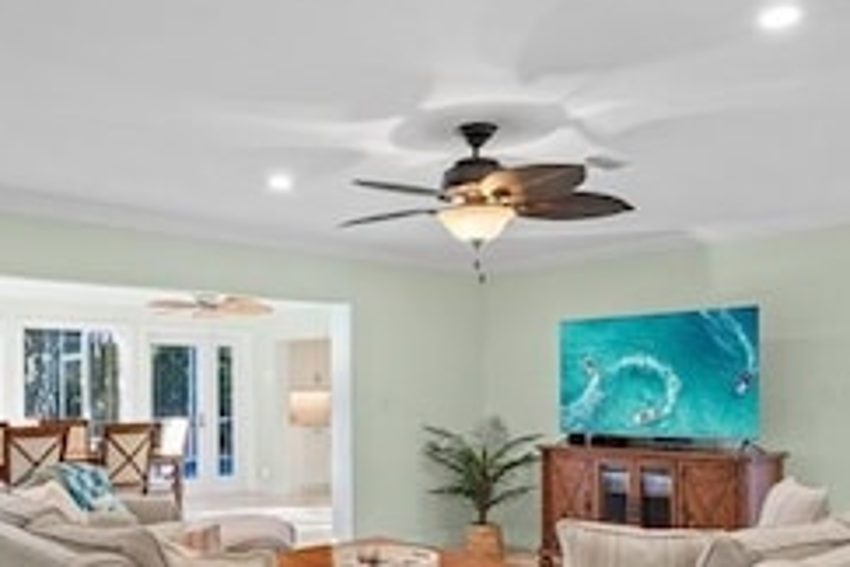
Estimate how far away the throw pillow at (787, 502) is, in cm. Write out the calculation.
Edge pixels: (756, 519), (829, 509)
True size ≈ 29.1 cm
Size in the image = √((829 - 756)² + (519 - 509)²) = 74 px
Focal length ≈ 900 px
Depth = focal length × true size / size in the image = 900 × 29.1 / 74 = 353.9 cm
